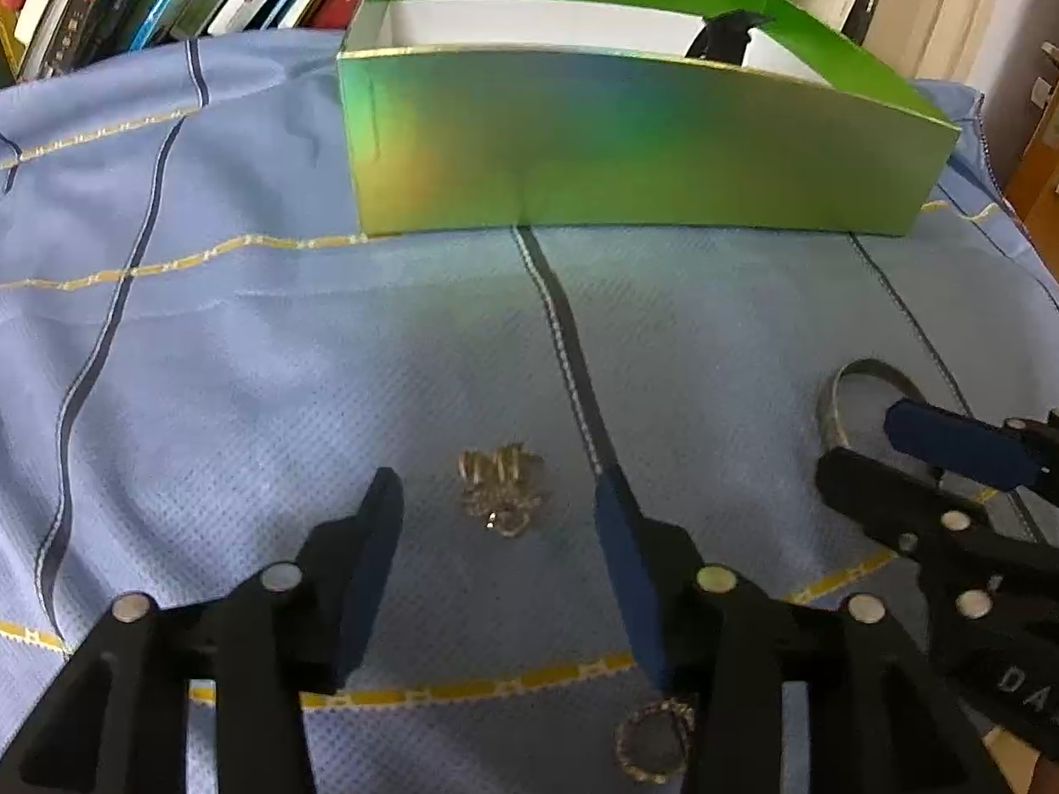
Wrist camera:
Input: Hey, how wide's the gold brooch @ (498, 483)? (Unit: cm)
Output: 1.9 centimetres
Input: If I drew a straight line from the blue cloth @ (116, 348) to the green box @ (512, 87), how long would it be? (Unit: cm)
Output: 16.4 centimetres
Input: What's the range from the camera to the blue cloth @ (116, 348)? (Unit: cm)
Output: 15.3 centimetres
